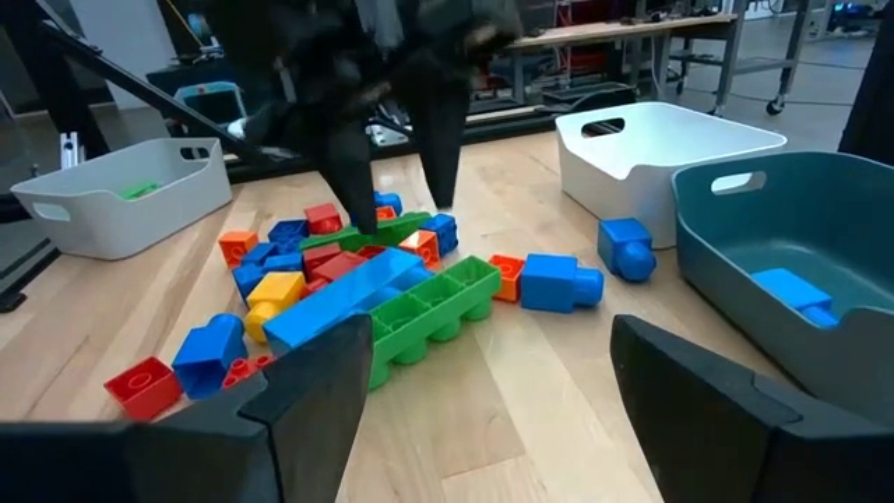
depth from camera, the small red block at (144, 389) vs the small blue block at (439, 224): closer
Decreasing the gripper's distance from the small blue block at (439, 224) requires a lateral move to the left.
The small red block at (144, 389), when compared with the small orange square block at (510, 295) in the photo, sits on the left.
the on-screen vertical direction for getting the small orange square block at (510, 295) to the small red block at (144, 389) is down
